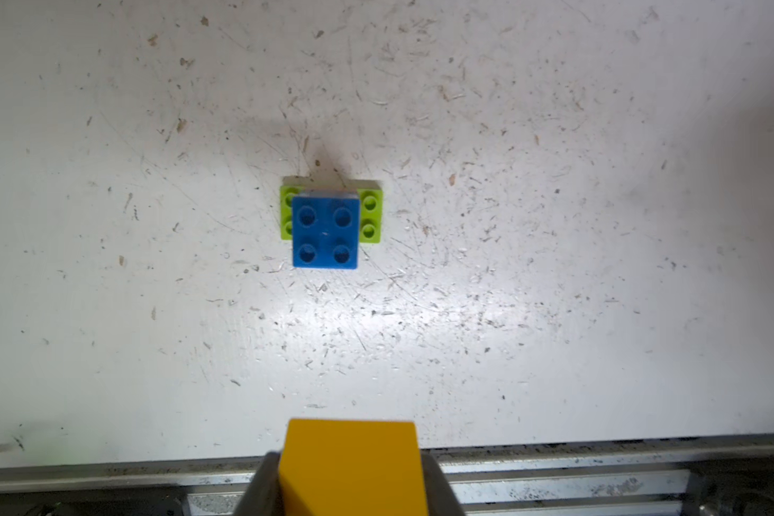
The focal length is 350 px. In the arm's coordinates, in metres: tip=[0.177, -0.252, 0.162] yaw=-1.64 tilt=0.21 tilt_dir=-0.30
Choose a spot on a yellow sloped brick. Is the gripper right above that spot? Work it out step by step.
Yellow sloped brick: pixel (357, 515)
Spot straight below the gripper: (339, 290)
Offset right in the image ≈ 0.001 m
Offset up in the image ≈ 0.014 m, ignoring height (the point only appears below the landing spot because of the viewpoint)
Image right, in the arm's axes = (cos(yaw), sin(yaw)) = (cos(-1.64), sin(-1.64)) = (-0.069, -0.998)
Image up, in the arm's axes = (-sin(yaw), cos(yaw)) = (0.998, -0.069)
Move = offset right × image right + offset up × image up = 0.001 × (-0.069, -0.998) + 0.014 × (0.998, -0.069) = (0.014, -0.002) m
New position = tip + move = (0.177, -0.252) + (0.014, -0.002) = (0.191, -0.254) m
Length of the move = √(0.014² + (-0.002)²) = 0.014 m
Lined up (within 0.02 m)? 0.014 < 0.02, so yes
